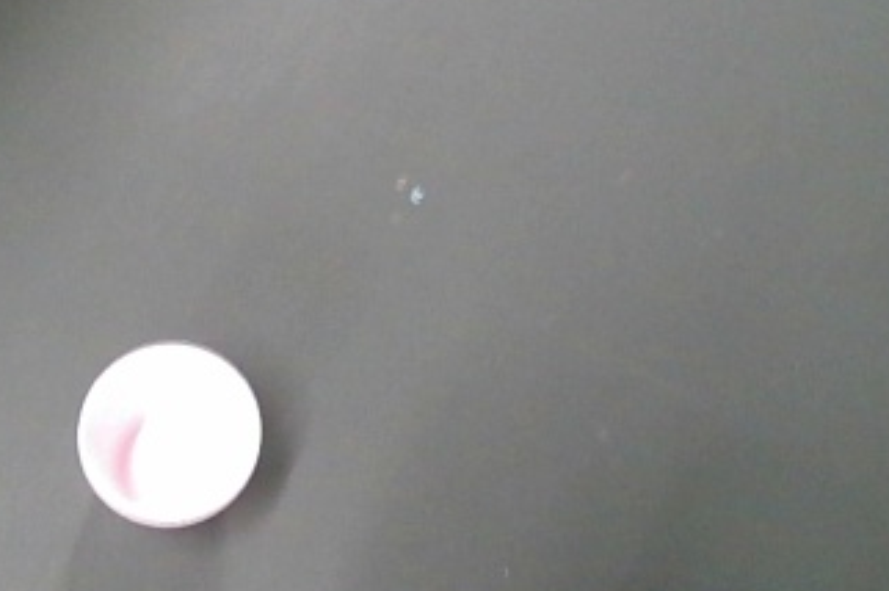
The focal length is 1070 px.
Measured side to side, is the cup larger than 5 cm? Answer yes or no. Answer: Yes
